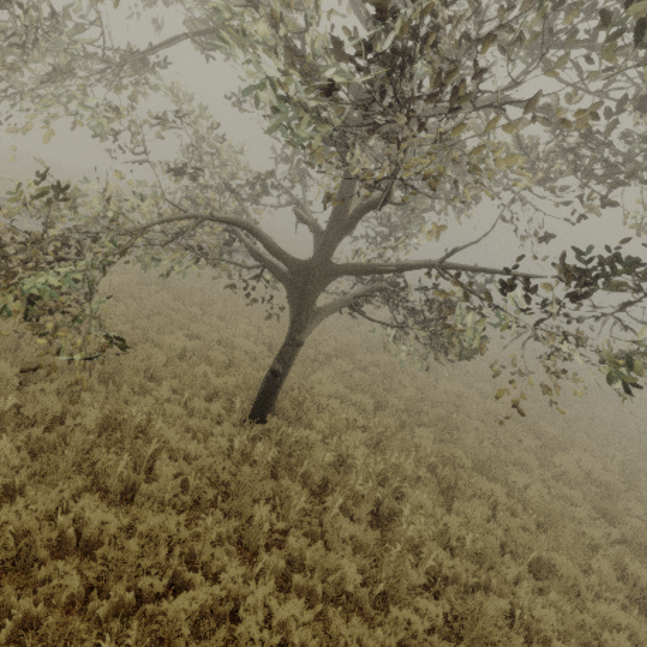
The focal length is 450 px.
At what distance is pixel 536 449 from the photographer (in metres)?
14.2

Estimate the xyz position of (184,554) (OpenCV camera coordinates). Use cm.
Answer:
(-190, 308, 622)

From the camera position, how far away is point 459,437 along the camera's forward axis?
1295cm

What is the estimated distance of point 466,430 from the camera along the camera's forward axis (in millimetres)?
13460

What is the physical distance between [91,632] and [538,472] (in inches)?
428

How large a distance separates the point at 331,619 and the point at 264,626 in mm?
1112

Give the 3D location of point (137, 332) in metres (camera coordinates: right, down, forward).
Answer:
(-4.77, 0.21, 11.23)

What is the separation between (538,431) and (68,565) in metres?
14.0

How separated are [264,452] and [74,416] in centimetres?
346

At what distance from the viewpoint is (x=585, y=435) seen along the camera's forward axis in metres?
16.3

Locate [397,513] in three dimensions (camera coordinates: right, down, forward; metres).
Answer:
(1.31, 3.43, 8.71)

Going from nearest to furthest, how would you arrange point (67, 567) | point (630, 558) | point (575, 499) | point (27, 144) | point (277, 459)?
point (67, 567) → point (277, 459) → point (630, 558) → point (575, 499) → point (27, 144)

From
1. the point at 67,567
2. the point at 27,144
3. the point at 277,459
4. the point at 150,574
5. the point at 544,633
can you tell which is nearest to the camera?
the point at 67,567

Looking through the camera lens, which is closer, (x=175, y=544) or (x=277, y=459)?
(x=175, y=544)

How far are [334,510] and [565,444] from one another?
995 centimetres

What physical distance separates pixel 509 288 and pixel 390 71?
330 cm

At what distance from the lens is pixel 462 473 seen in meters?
10.8

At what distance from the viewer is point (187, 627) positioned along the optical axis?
509cm

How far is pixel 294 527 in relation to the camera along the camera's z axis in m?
7.63

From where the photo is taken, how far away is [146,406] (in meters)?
8.85

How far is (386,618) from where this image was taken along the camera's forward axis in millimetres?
6547

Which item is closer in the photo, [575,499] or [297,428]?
[297,428]

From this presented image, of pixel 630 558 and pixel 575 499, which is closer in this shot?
pixel 630 558
